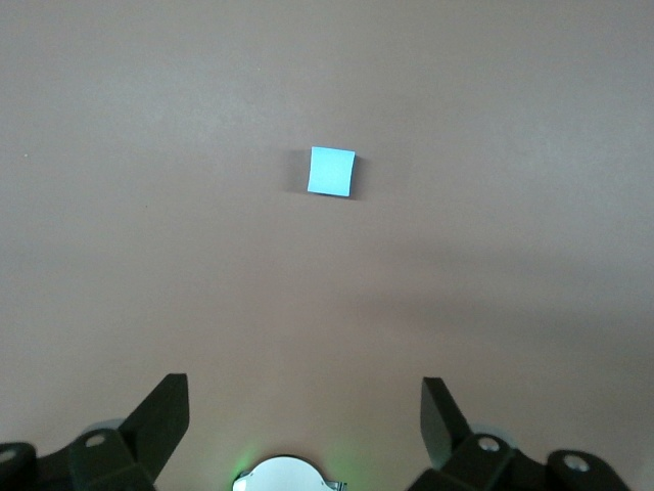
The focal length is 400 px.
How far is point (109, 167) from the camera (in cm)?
60.4
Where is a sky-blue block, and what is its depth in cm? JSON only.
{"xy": [330, 174], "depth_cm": 55.3}
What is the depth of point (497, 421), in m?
0.667
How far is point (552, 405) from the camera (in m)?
0.660
